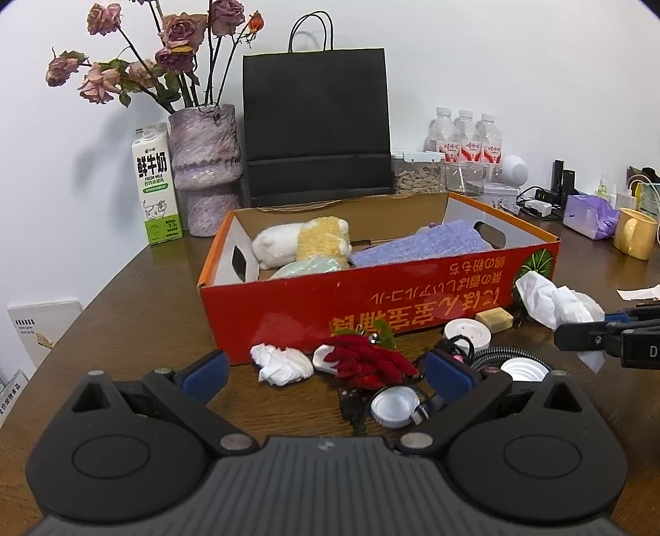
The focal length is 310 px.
Q1. the depth at the point at (386, 330) (cm)? Reply in plain English.
A1. It's 17.9 cm away.

Q2. From where the camera stands, is the point at (453, 450) or the point at (274, 156) closer? Reply in plain English.
A2. I'd say the point at (453, 450).

Q3. How far off is the point at (387, 43) from whoever took this picture (cm)? Reply in plain English.
A3. Somewhere near 52.1 cm.

Q4. Find out if the point at (174, 248) is farther than 21 cm from the camera
A4. yes

Q5. how far away is the point at (128, 159) from the camera in this shot
Report lengths in cm. Reply in plain English.
A5. Estimated at 55.6 cm.

Q6. Between the point at (174, 248) and the point at (128, 159), what's the distance (cm)? Reply in plain English.
A6. I'd say 28.2 cm.

